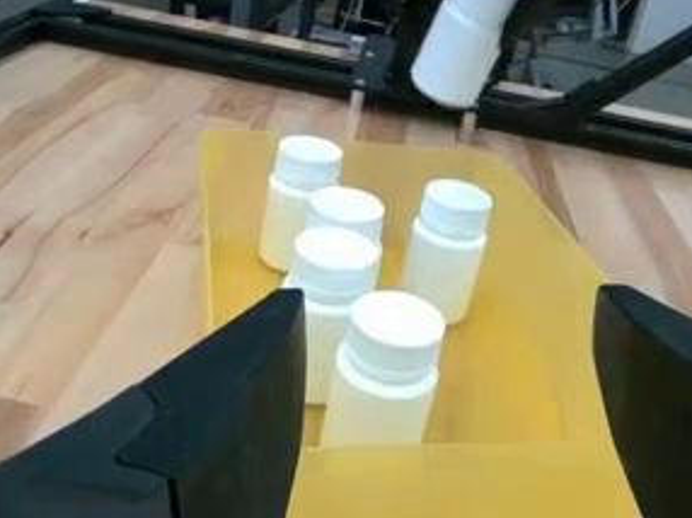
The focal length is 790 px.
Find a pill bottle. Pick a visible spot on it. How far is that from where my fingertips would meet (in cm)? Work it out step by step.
Where the fingertips would meet: at (460, 325), depth ≈ 11.0 cm
Pill bottle: at (310, 158), depth ≈ 42.0 cm
Ahead = object depth − fingertip depth = 42.0 − 11.0 = 31.0 cm
Right of the fingertips ≈ -5.1 cm
Down from the fingertips ≈ -3.5 cm
Straight-line distance = √(ahead² + right² + down²) = √(31.0² + (-5.1)² + (-3.5)²) = 31.6 cm
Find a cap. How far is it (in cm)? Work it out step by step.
Location: (456, 206)
Edges: (422, 201), (490, 218)
Span in the image = √((490 − 422)² + (218 − 201)²) = 70 px
True span ≈ 3.6 cm
Depth = focal length × true span ÷ span in the image = 790 × 3.6 ÷ 70 = 40.6 cm
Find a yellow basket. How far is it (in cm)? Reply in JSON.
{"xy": [497, 497], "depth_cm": 26.0}
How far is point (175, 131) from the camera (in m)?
0.596
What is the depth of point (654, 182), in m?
0.698
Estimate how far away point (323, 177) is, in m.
0.420
